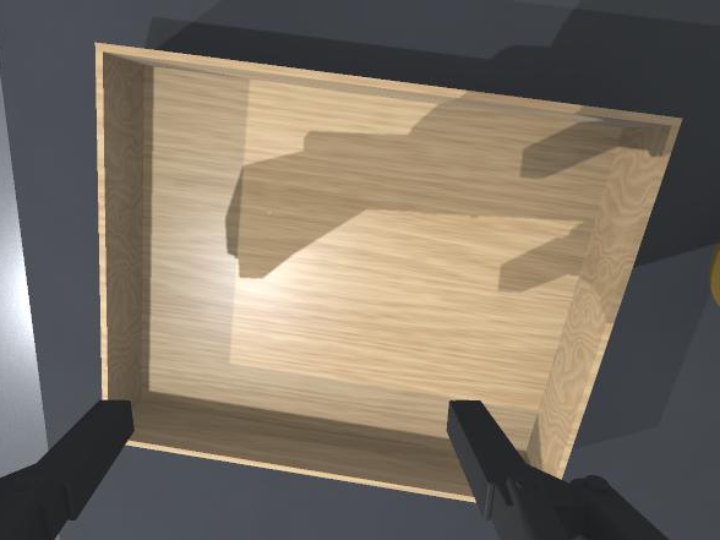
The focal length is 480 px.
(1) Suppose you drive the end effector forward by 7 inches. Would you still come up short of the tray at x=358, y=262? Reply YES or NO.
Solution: NO.
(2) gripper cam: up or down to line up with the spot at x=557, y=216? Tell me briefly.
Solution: Up, as the camera sees it.
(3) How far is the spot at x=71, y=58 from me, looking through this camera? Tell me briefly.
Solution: 7.9 inches, roughly.
